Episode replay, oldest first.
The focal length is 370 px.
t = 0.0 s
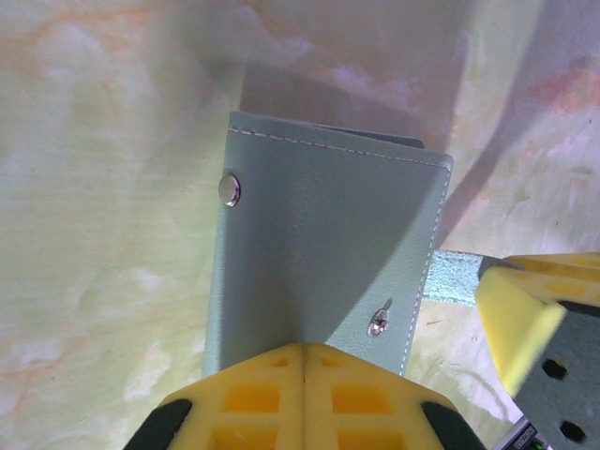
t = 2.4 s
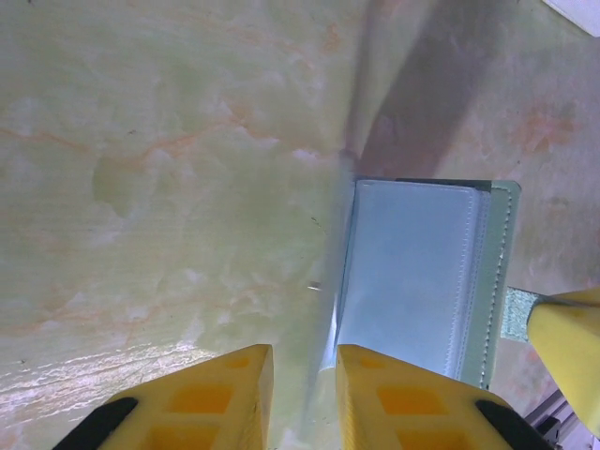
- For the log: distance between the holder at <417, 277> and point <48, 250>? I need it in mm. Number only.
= 139
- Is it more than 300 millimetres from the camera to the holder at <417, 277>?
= Nope.
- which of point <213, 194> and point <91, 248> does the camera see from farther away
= point <213, 194>
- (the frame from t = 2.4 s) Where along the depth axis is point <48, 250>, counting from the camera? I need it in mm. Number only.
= 115
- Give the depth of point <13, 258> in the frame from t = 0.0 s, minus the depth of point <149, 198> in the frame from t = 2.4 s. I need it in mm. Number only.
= -68
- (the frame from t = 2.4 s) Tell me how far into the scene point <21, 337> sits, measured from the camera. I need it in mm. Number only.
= 114
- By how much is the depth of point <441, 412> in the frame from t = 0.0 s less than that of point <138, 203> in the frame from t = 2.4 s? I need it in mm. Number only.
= 70
